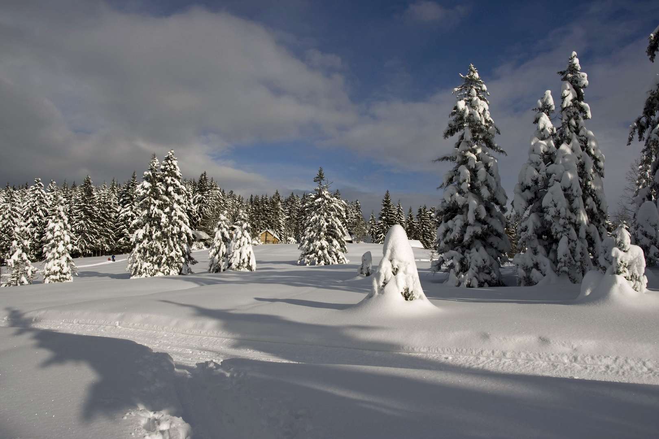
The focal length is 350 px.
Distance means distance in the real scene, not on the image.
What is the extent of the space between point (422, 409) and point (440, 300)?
7.46 metres

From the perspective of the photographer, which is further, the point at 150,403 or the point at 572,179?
the point at 572,179

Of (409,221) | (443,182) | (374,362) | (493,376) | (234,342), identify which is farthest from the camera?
(409,221)

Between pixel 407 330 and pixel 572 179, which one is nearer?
pixel 407 330

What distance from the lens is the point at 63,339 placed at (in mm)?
6082

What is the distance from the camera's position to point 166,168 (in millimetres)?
28250

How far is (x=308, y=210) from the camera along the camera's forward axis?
124 feet

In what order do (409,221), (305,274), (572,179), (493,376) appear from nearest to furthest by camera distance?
(493,376)
(572,179)
(305,274)
(409,221)

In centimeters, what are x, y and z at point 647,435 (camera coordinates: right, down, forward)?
(295, 200, 322)

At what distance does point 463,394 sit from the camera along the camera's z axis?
4.25m

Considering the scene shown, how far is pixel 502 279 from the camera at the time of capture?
16.0m

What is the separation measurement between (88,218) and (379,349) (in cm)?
6321

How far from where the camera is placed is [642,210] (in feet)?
42.9

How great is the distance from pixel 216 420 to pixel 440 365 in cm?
397

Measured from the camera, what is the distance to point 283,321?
29.5 ft

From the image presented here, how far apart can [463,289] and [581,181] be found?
7262 mm

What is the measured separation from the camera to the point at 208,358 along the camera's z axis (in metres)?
6.63

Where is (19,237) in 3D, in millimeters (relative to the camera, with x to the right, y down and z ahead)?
(-25226, 1441, 28375)

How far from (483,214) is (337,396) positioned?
1262 cm

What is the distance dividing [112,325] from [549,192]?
1608 cm

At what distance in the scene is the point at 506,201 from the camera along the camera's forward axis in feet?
51.8

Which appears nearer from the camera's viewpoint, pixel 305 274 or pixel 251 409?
pixel 251 409

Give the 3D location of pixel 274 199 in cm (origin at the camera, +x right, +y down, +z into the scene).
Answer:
(-1215, -438, 7738)
